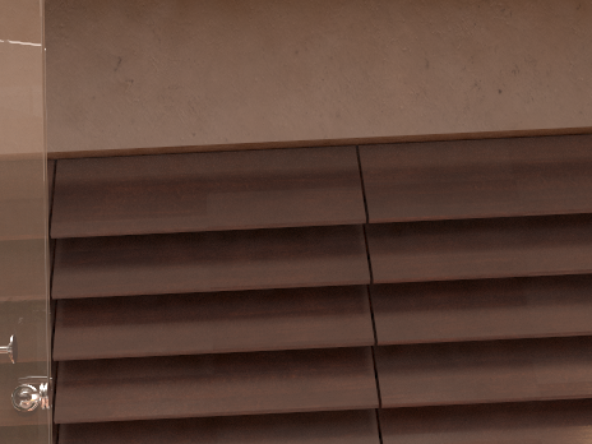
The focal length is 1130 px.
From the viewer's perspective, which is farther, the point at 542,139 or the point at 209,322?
the point at 542,139

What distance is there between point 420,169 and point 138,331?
103 cm

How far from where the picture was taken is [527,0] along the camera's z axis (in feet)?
12.3

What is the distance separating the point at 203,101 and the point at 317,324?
0.81m

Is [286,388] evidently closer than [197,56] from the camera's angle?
Yes

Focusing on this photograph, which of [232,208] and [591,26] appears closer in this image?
[232,208]

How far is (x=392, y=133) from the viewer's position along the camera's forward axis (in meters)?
3.65

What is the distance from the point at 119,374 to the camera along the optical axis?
11.3ft

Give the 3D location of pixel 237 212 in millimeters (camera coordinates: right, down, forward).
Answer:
(-181, -29, 3515)

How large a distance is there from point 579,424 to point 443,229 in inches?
28.6

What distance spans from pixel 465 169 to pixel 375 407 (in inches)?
32.5

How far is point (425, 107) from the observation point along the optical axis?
3.67 m

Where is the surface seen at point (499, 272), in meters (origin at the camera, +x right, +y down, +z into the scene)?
(0.62, 0.16, 3.48)

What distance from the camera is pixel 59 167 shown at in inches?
143

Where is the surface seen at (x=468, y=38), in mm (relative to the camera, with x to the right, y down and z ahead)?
(557, -591, 3724)

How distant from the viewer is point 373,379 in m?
3.44

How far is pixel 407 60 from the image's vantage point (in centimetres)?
370

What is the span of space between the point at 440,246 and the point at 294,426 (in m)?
0.72

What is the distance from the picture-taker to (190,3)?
3714mm

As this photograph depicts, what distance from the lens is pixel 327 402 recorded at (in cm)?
338

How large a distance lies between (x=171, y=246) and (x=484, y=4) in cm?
129
